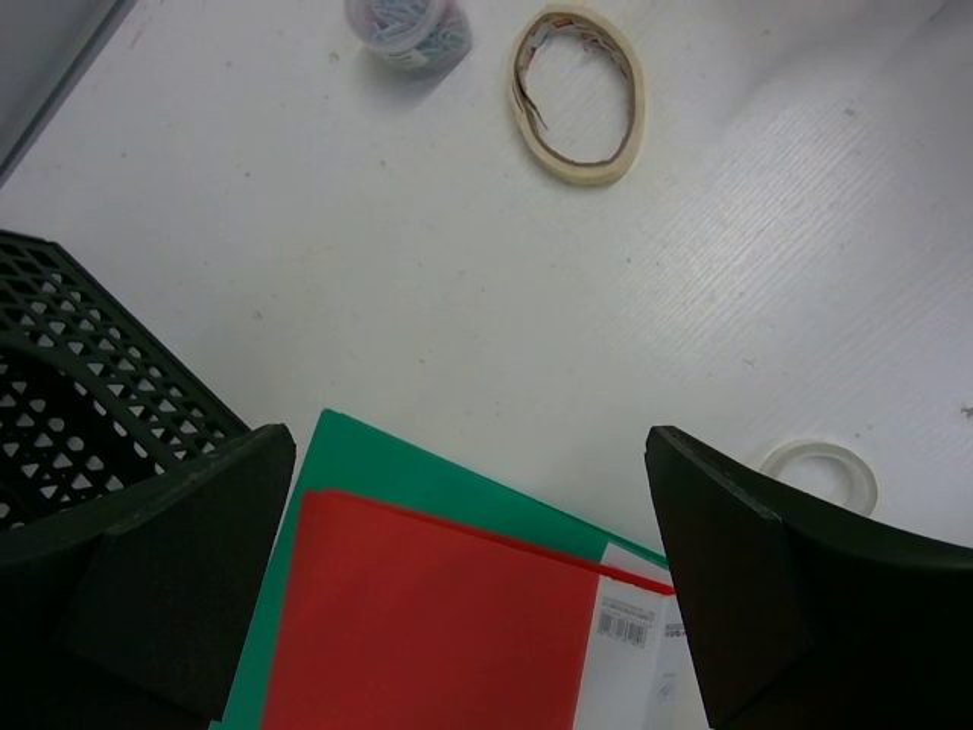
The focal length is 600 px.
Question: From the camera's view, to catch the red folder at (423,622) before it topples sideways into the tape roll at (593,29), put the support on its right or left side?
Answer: right

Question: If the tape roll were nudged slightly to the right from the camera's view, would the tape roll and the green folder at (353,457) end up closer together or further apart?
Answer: further apart

